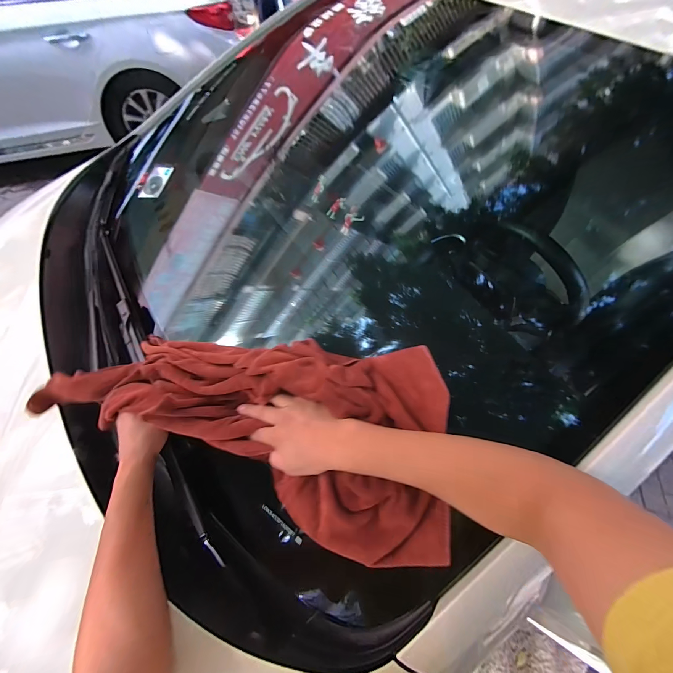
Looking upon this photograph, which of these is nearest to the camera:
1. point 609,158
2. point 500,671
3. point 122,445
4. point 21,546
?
point 122,445

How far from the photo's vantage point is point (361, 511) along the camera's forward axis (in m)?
0.381

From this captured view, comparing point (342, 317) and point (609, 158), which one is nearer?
point (609, 158)

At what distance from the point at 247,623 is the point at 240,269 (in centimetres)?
213.7

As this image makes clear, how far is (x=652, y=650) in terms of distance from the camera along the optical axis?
0.549ft

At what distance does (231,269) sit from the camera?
7.294 ft

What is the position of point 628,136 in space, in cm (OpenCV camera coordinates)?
(139.4, -95.4, 142.5)

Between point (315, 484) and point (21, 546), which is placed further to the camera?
point (21, 546)

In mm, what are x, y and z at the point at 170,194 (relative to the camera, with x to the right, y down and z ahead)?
(-936, -803, 1684)

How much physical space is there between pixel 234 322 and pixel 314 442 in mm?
2280

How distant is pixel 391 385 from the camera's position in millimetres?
423

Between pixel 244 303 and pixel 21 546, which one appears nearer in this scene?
pixel 21 546

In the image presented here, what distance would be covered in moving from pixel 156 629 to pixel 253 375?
0.318 metres

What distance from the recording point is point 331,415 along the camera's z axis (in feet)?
1.301

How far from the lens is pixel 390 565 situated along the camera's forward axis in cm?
37.4

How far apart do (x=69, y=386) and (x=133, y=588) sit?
30.6 cm

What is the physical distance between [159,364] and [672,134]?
2.017 meters

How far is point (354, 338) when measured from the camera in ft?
8.371

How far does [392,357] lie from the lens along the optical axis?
42.5cm

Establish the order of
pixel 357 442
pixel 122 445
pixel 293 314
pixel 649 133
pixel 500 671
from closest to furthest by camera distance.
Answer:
1. pixel 357 442
2. pixel 122 445
3. pixel 500 671
4. pixel 649 133
5. pixel 293 314

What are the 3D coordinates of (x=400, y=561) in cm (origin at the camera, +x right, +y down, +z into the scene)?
(7.9, 28.1, 37.3)

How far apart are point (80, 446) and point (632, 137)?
7.810 ft

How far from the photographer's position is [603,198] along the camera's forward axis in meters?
1.494
